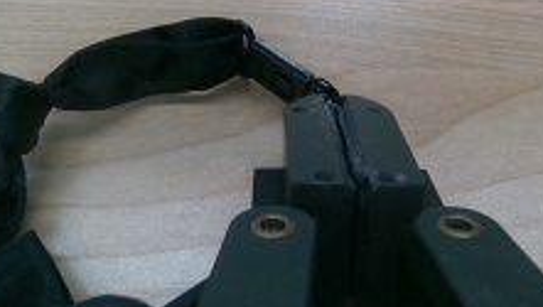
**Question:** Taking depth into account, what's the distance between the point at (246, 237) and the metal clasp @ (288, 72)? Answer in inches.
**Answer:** 1.7 in

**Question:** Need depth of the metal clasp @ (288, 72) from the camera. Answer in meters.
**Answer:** 0.103 m

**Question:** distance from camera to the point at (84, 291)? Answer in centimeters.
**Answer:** 10.1 cm

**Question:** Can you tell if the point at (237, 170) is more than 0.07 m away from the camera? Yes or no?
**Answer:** yes

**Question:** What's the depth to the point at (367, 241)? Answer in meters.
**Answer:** 0.077 m

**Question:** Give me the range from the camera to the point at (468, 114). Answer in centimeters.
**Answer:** 12.0 cm

